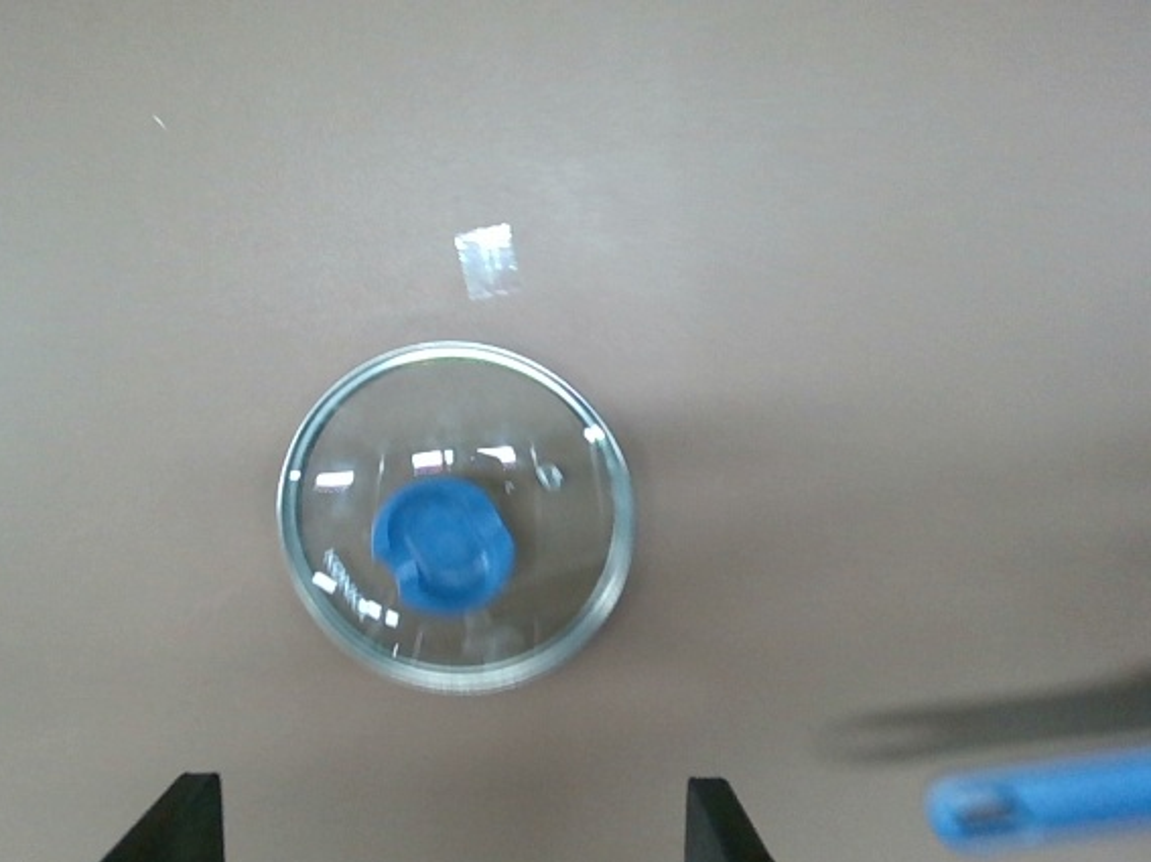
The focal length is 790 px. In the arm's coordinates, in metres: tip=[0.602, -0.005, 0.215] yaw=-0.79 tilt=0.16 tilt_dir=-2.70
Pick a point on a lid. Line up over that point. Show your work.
Lid: at (455, 516)
Spot straight below the gripper: (505, 543)
Error right in the picture ≈ -0.021 m
Error up in the picture ≈ 0.012 m
Picture right, in the arm's axes = (cos(yaw), sin(yaw)) = (cos(-0.79), sin(-0.79)) = (0.704, -0.710)
Picture up, in the arm's axes = (-sin(yaw), cos(yaw)) = (0.710, 0.704)
Move = error right × picture right + error up × picture up = -0.021 × (0.704, -0.710) + 0.012 × (0.710, 0.704) = (-0.006, 0.023) m
Target = tip + move = (0.602, -0.005) + (-0.006, 0.023) = (0.596, 0.018) m
Length of the move = √((-0.006)² + 0.023²) = 0.024 m
Lined up to begin with (within 0.02 m)? 0.024 ≥ 0.02, so no
